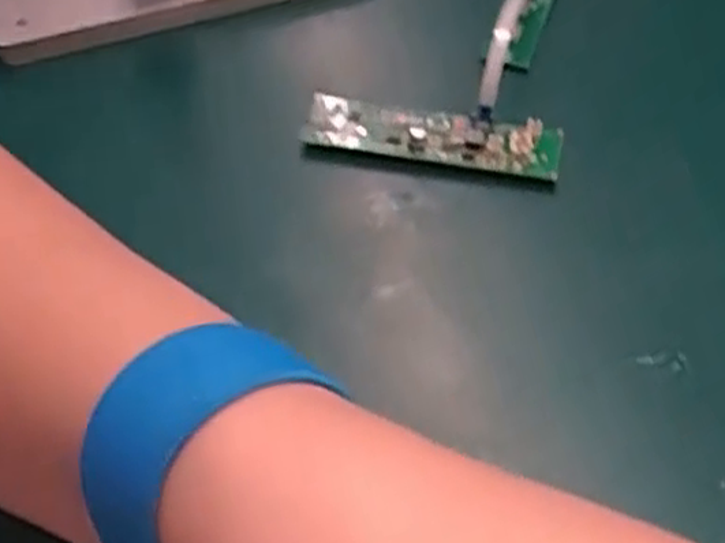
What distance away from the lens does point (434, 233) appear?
29.4 cm

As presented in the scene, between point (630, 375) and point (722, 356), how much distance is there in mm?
32

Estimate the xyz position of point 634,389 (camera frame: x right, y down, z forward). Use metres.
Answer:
(0.078, 0.034, 0.271)

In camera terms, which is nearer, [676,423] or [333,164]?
[676,423]

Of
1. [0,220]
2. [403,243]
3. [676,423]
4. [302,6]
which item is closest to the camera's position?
[0,220]

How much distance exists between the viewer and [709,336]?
0.28m

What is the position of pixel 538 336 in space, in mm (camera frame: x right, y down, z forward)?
(52, 19, 278)

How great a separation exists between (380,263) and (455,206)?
0.03 m

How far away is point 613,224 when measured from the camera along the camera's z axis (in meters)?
0.30

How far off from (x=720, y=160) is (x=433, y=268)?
14.5 centimetres

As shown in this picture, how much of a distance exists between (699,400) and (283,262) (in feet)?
0.43

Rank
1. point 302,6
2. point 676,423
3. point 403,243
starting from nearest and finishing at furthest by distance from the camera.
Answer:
point 676,423, point 403,243, point 302,6

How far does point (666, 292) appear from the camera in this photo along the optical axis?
29.3 cm

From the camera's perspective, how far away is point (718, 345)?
0.931 feet

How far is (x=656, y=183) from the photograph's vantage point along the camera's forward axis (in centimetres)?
33.3

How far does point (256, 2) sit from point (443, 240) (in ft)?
0.41

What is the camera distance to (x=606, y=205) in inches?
12.12

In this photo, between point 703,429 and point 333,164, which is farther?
point 333,164

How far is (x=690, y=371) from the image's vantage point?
0.28 m

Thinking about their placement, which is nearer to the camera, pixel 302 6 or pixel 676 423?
pixel 676 423

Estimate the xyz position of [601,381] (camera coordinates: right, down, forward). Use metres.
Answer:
(0.069, 0.032, 0.273)

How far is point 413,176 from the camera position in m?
0.30
